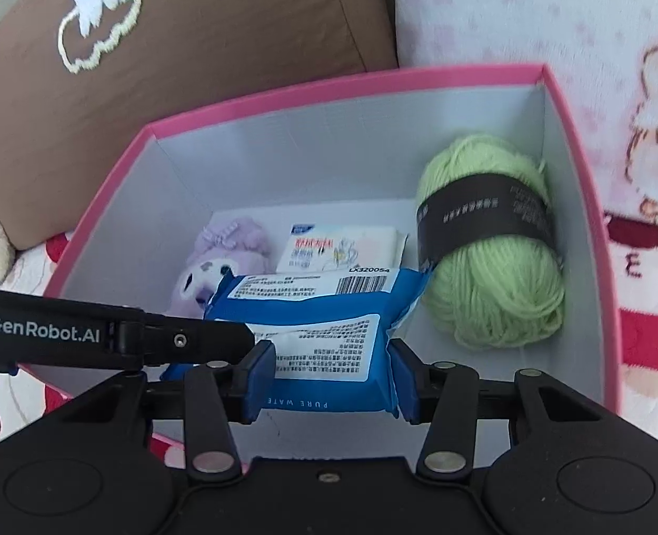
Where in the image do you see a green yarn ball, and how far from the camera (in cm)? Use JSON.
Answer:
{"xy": [490, 243], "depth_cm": 16.3}

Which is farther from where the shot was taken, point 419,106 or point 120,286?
point 120,286

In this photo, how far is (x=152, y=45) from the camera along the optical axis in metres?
0.225

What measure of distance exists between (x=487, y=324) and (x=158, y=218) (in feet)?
0.821

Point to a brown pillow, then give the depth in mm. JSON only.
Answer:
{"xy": [206, 11], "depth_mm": 203}

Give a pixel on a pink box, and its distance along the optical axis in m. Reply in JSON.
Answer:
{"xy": [589, 190], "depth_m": 0.122}

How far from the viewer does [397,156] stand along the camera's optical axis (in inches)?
9.74

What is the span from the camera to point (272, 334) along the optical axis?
6.19 inches

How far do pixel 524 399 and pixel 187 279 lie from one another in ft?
0.779

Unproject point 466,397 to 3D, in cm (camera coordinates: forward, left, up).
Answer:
(7.9, -3.0, -2.8)

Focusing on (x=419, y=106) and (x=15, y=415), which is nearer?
(x=419, y=106)

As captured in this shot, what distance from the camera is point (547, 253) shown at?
16.1 cm

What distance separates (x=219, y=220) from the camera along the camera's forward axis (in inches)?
13.45

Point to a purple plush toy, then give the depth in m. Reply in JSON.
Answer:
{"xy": [221, 258], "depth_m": 0.261}

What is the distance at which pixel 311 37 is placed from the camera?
0.212 metres

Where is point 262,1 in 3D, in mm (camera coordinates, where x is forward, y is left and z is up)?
(196, 40, 161)

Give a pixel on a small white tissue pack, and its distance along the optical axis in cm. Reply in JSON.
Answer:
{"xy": [340, 248], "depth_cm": 25.3}

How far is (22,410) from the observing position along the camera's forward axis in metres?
0.300

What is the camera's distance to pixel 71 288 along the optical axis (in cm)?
21.6

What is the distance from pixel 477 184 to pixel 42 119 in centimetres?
42.0

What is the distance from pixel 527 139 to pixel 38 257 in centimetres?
58.4

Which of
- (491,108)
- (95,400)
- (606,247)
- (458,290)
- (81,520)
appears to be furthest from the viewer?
(491,108)
